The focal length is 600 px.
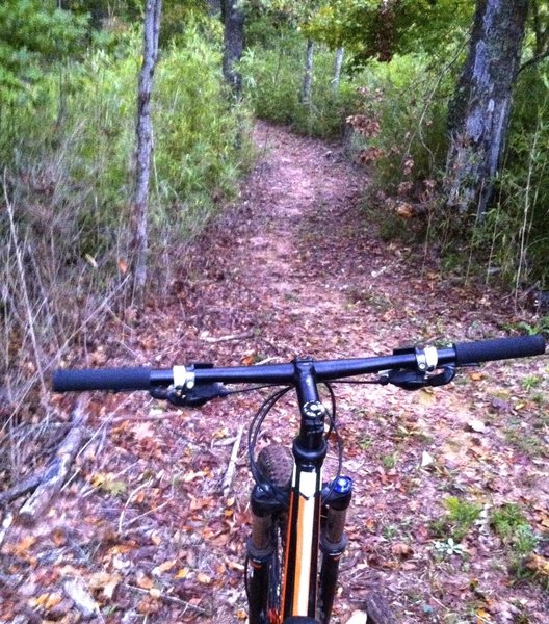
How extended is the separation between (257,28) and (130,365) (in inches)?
702

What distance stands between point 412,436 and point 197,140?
5167mm

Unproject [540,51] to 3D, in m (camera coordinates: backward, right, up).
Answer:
(-6.45, 2.88, 2.82)

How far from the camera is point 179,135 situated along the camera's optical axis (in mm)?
7500

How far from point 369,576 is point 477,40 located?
5.35 meters

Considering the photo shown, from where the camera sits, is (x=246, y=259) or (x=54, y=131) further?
(x=246, y=259)

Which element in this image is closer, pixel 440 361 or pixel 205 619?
pixel 440 361

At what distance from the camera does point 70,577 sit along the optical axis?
2.92 metres

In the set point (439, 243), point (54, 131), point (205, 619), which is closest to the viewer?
point (205, 619)

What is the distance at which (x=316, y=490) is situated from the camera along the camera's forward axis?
1.71 m

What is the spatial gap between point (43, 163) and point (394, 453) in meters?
3.40

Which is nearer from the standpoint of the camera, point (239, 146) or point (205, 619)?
point (205, 619)

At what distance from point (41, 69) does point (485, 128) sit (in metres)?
4.32

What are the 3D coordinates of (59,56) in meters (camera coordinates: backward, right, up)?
(-4.44, -1.60, 1.90)

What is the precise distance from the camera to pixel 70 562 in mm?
3006

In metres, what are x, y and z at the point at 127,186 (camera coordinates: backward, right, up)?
(-5.45, -1.35, 1.15)

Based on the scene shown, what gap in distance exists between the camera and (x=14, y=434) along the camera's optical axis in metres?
3.55

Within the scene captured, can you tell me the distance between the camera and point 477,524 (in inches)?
131

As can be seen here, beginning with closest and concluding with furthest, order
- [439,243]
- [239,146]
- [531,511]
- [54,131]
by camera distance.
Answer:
[531,511] < [54,131] < [439,243] < [239,146]

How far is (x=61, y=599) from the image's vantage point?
2832 mm

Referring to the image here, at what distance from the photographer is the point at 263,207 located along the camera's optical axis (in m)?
9.44

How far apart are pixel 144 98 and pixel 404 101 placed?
14.4ft

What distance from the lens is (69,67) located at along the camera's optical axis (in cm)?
491
